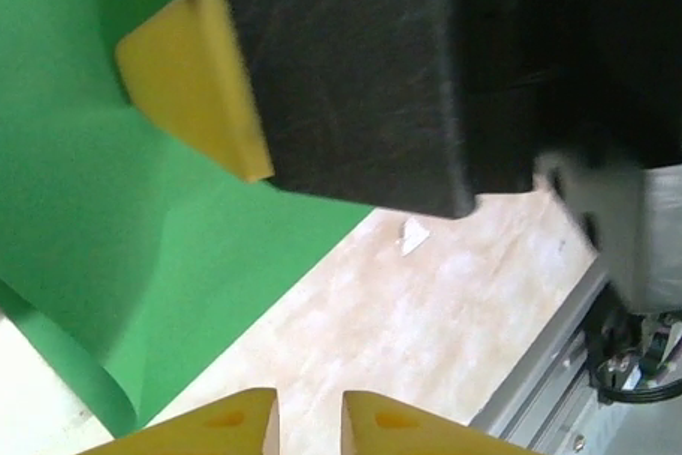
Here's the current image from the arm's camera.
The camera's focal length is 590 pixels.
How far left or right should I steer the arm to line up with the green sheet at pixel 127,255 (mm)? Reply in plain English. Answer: For the fingers to line up with the green sheet at pixel 127,255, the hand should shift 39 millimeters to the left.
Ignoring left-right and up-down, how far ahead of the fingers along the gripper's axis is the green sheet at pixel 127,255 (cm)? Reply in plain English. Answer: To be level with the green sheet at pixel 127,255, the gripper must still advance 3.9 centimeters.
